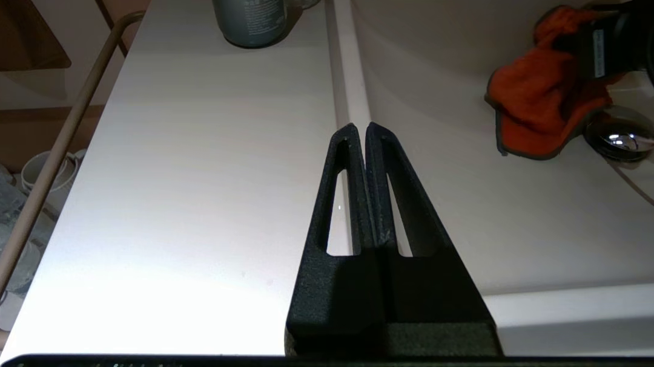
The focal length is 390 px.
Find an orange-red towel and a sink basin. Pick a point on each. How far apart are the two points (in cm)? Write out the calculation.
Orange-red towel: at (545, 103), depth ≈ 42.0 cm
Sink basin: at (581, 233), depth ≈ 38.6 cm
Gap across the image ≈ 13.4 cm
Depth gap = 42.0 − 38.6 = 3.4 cm
Distance = √(gap across the image² + depth gap²) = √(13.4² + 3.4²) = 13.8 cm
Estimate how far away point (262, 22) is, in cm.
46.5
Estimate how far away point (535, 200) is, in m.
0.41
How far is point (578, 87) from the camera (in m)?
0.41
